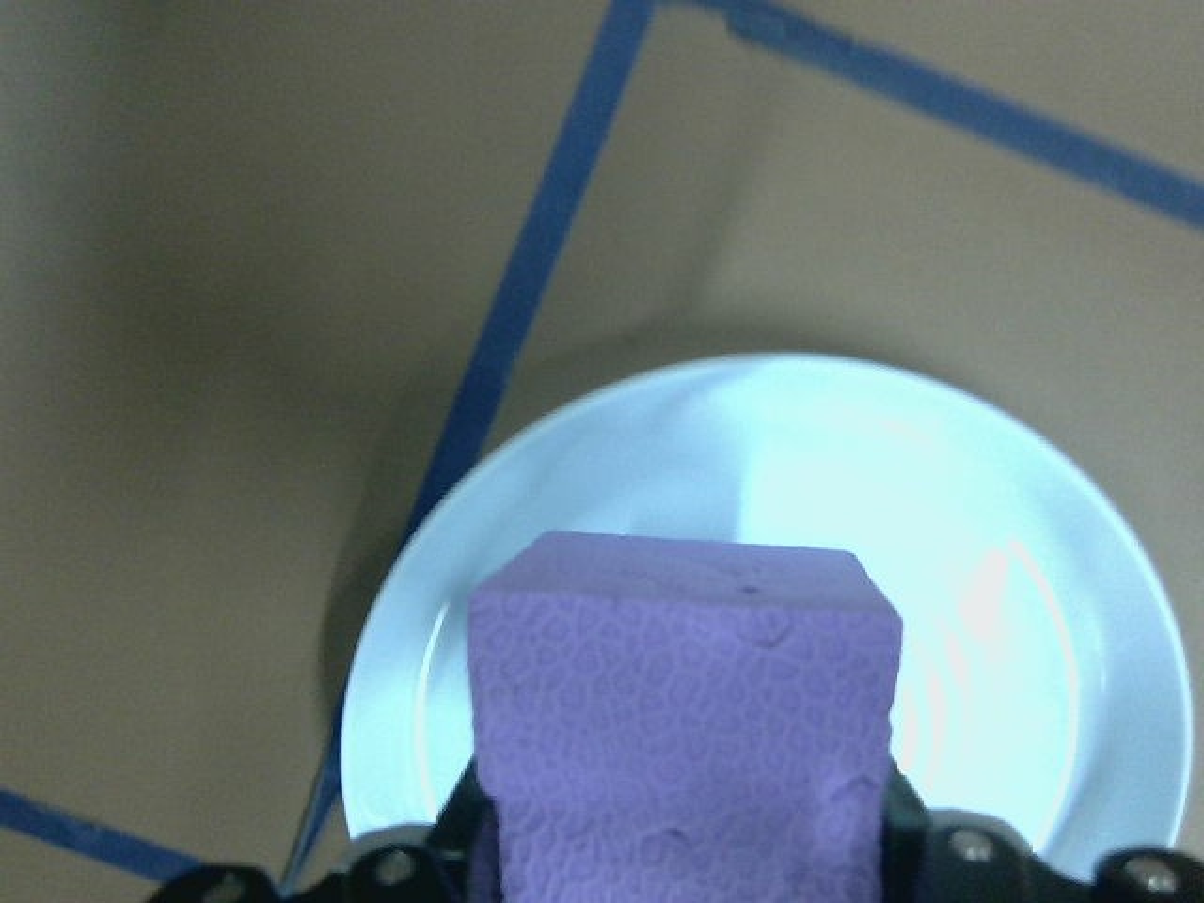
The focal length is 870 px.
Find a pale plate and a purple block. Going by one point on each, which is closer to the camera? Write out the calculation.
Pale plate: at (1043, 715), depth ≈ 20.8 cm
Purple block: at (683, 697), depth ≈ 12.1 cm
Comparison: 12.1 < 20.8
Closer to the camera: purple block
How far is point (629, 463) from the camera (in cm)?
19.6
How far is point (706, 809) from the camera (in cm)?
12.3
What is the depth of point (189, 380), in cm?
20.0
